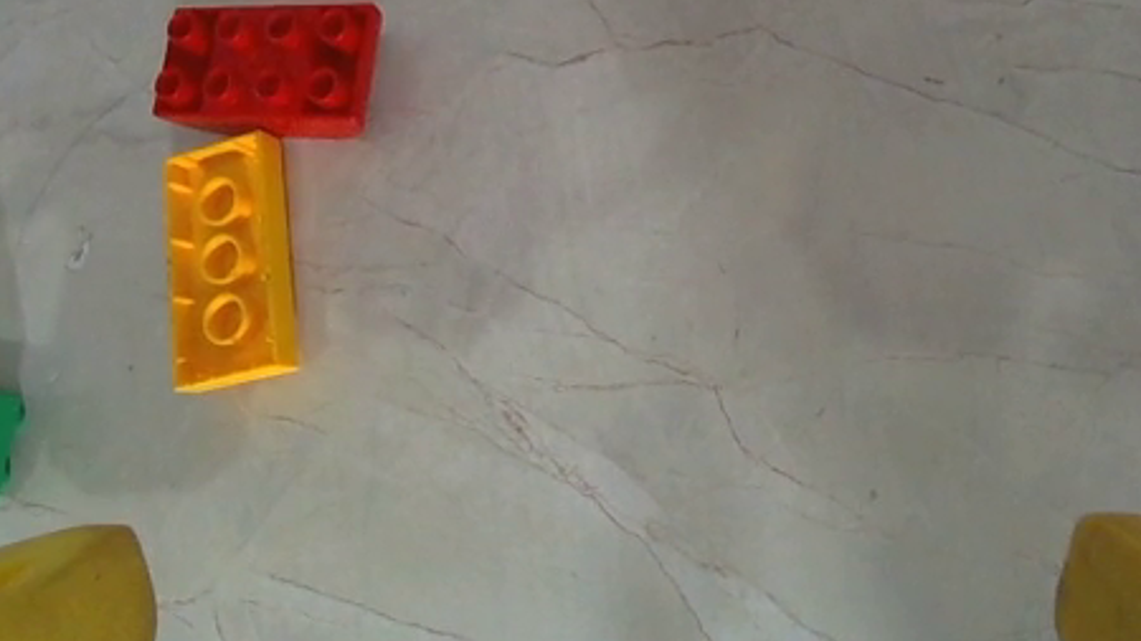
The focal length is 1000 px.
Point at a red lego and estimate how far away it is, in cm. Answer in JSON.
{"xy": [285, 72], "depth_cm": 25.7}
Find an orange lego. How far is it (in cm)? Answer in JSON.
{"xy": [224, 191], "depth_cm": 26.9}
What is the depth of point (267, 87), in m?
0.257
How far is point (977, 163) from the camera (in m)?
0.218
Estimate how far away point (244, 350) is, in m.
0.253
